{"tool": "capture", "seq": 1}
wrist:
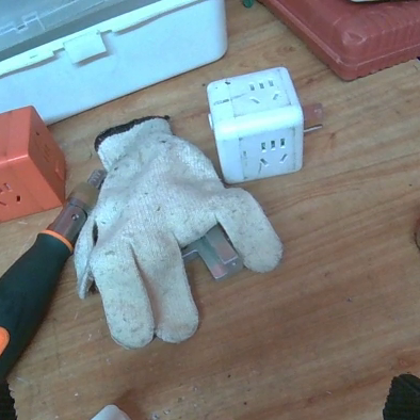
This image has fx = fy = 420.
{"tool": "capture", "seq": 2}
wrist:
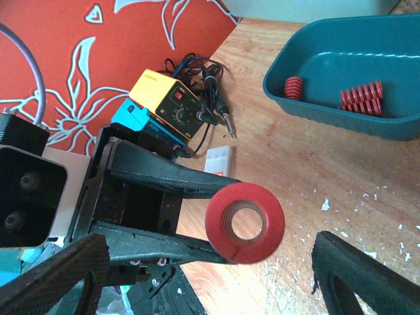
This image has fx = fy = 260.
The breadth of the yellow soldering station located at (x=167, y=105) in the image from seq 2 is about 8 centimeters.
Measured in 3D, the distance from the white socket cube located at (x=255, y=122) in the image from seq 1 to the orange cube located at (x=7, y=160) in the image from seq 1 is 17 centimeters.
